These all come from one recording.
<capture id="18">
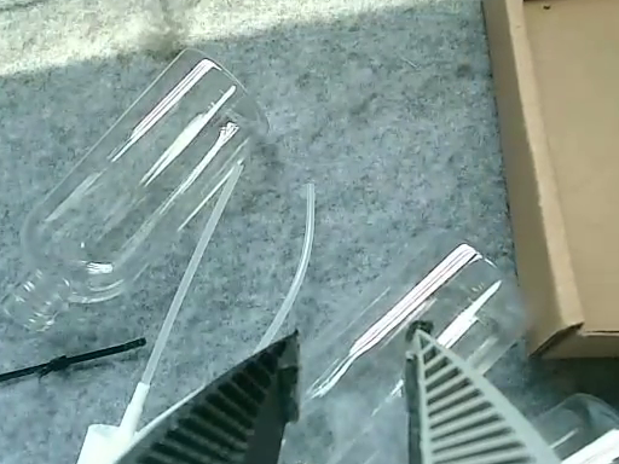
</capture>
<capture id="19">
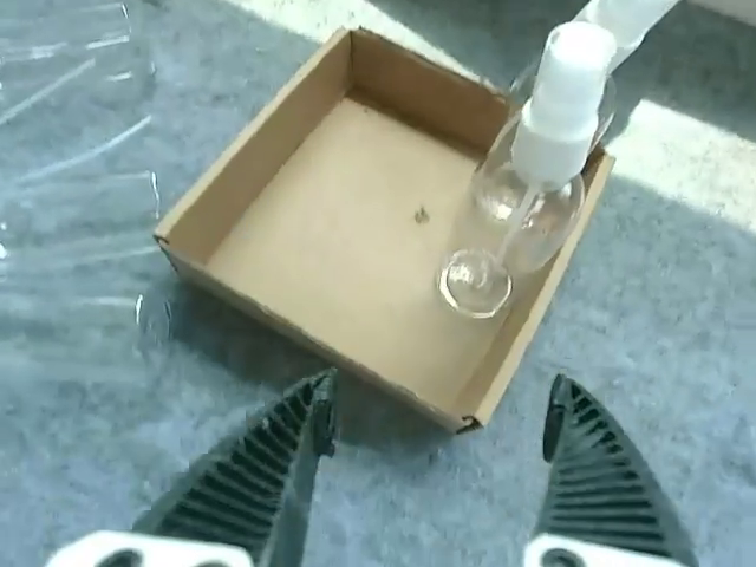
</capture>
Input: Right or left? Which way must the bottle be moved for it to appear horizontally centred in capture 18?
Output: right
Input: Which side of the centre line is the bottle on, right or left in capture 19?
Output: right
